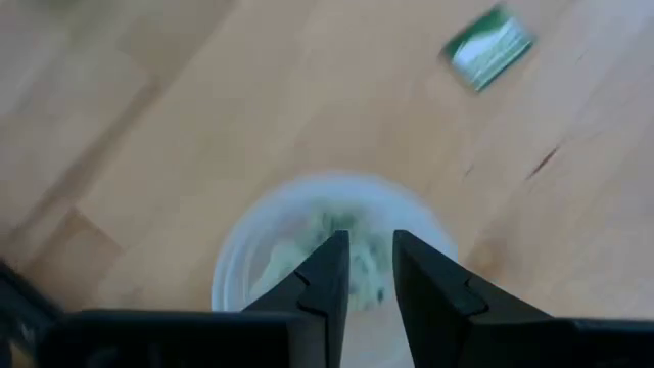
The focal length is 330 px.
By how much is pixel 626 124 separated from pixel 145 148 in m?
0.33

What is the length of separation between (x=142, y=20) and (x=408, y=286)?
9.63 inches

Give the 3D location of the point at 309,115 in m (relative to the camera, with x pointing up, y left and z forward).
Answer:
(0.049, 0.014, 0.224)

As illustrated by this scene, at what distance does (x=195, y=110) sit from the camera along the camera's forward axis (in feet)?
0.72

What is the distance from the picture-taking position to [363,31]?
0.752 ft

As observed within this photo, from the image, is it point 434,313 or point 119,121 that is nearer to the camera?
point 434,313

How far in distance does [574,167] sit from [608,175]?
2.5cm

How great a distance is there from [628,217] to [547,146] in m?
0.08

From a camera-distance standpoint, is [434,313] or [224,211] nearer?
[434,313]

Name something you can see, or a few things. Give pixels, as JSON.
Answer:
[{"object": "clear round bin", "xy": [261, 240]}]

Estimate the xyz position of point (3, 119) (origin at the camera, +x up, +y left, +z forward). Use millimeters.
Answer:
(45, 213, 214)

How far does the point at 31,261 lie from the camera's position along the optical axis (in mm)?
211

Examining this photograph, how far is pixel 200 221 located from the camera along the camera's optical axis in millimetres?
217

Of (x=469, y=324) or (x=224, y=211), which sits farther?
(x=224, y=211)

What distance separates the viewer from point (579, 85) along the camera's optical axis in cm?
23.4

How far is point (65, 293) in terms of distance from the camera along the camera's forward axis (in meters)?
0.21

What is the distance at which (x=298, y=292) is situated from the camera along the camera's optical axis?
0.209 ft

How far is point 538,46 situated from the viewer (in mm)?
234
